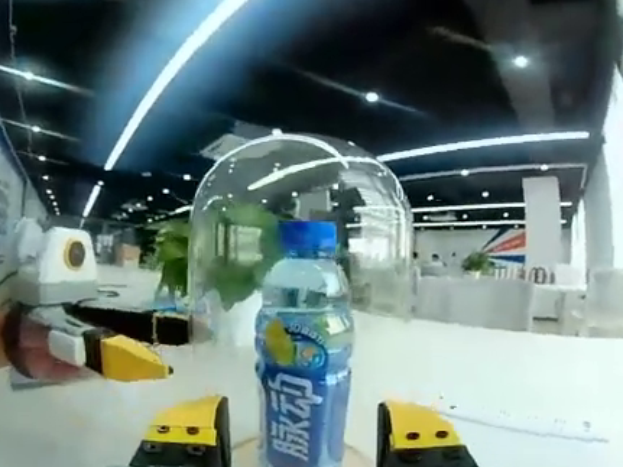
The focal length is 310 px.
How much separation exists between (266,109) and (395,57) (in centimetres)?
165.5

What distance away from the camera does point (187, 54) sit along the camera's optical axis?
205.5 cm

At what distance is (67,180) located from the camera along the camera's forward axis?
430.0cm

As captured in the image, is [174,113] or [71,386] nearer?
[71,386]

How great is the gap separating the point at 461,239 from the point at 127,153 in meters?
5.85

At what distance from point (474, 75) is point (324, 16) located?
1.66 m

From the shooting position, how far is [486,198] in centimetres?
500.3

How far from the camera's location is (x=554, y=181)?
13.061ft

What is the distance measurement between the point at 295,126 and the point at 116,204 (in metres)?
3.55

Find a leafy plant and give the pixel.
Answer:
[217,262]

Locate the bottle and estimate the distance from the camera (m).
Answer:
[304, 360], 0.179 m

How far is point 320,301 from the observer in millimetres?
190

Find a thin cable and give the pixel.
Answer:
(528, 433)

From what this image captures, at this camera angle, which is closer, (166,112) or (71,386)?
(71,386)

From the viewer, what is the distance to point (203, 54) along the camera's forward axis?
2511mm

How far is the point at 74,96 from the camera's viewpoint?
256.4 centimetres

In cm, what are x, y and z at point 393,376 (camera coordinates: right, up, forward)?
(14.6, -24.9, 48.2)

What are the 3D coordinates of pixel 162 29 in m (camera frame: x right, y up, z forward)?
(-1.271, 1.813, 2.007)

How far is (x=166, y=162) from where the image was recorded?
455.0cm

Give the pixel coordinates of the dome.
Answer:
(301, 181)

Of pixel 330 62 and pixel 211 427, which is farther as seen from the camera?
pixel 330 62
